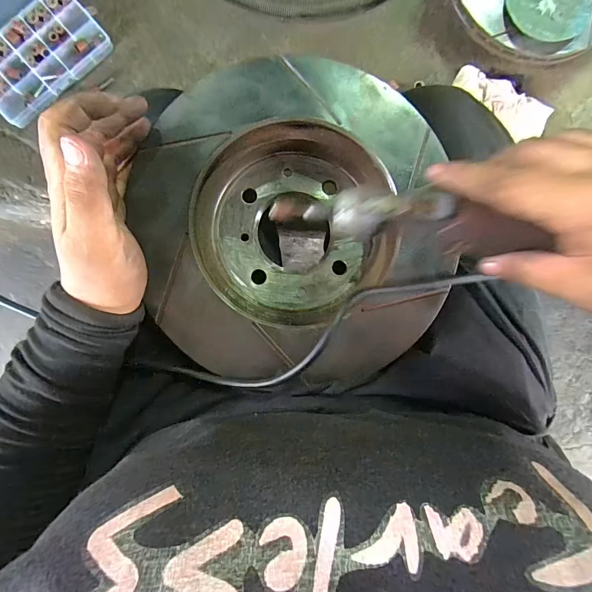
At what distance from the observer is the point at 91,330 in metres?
0.220

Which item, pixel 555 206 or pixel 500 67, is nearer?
pixel 555 206

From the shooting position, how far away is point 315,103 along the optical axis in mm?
279

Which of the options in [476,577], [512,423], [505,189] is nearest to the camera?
[476,577]

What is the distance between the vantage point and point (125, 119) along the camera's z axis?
0.801 feet

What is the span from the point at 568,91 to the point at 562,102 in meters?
0.020

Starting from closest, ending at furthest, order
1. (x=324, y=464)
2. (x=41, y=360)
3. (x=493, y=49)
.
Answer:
(x=324, y=464)
(x=41, y=360)
(x=493, y=49)

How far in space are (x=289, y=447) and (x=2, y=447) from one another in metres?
0.177

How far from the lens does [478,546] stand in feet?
0.405

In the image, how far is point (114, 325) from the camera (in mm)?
226

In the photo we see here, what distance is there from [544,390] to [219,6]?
59.0cm

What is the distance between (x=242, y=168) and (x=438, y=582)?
0.293 meters

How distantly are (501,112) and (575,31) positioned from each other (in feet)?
0.388

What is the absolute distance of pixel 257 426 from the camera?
201 mm

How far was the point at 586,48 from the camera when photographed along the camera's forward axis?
485 mm

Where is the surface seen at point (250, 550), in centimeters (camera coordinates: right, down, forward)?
(-1.6, 8.7, 12.4)

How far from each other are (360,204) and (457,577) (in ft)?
0.553

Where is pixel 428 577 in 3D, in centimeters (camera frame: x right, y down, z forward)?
(4.4, 9.3, 11.9)

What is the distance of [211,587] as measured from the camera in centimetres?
11.2

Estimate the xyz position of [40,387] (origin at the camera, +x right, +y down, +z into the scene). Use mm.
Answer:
(-152, 55, 215)

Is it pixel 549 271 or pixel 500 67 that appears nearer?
pixel 549 271

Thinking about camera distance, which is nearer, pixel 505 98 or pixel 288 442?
pixel 288 442

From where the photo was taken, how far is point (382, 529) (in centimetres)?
13.0
